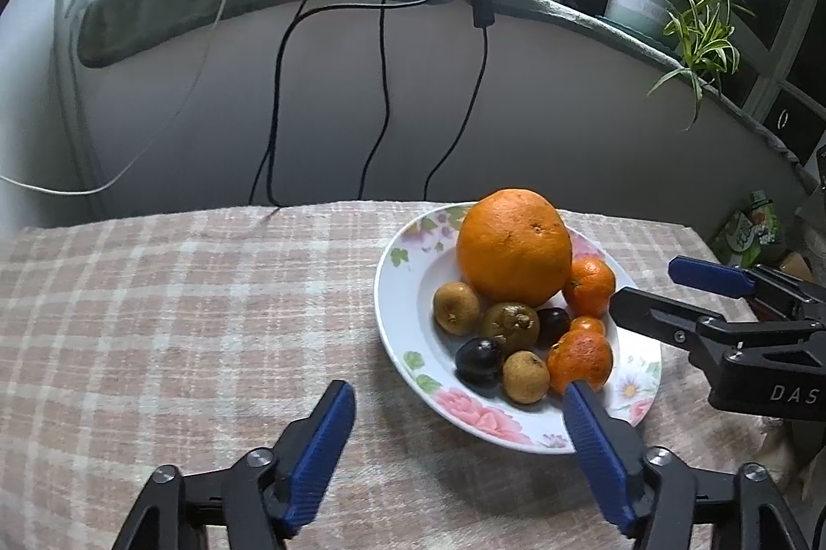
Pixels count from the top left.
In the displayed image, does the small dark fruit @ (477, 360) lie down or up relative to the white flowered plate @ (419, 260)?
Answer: down
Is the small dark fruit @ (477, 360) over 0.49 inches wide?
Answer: yes
